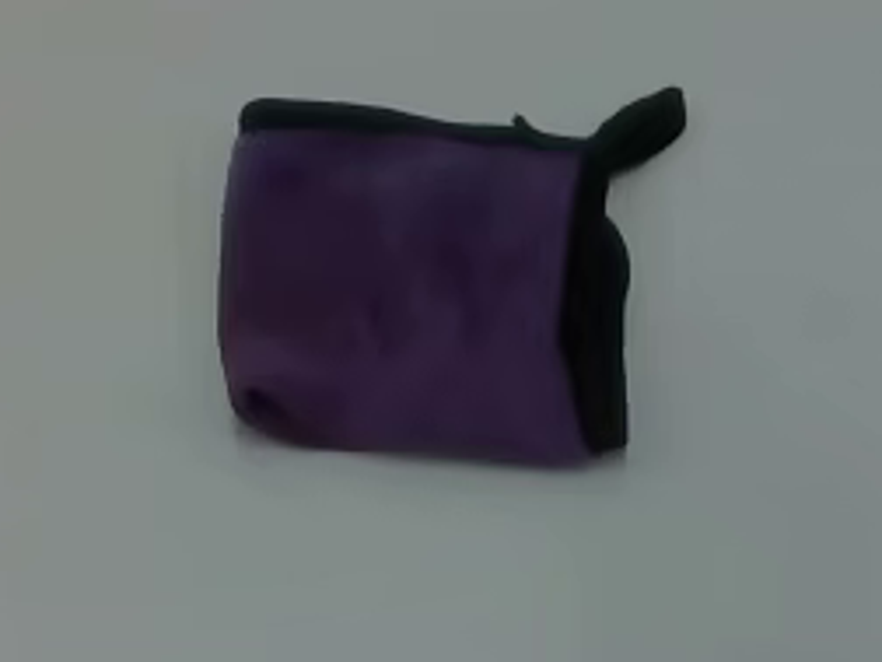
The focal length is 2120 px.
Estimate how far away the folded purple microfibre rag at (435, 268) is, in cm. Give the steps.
Real span ≈ 11.0 cm
Opposite edges: (223, 257), (628, 279)
Span in pixels = sqrt((628 - 223)^2 + (279 - 257)^2) = 406 px
Distance = focal length * real span / span in pixels = 2120 * 11.0 / 406 = 57.4 cm
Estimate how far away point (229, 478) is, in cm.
56.3
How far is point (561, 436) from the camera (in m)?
0.559
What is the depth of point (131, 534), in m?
0.554
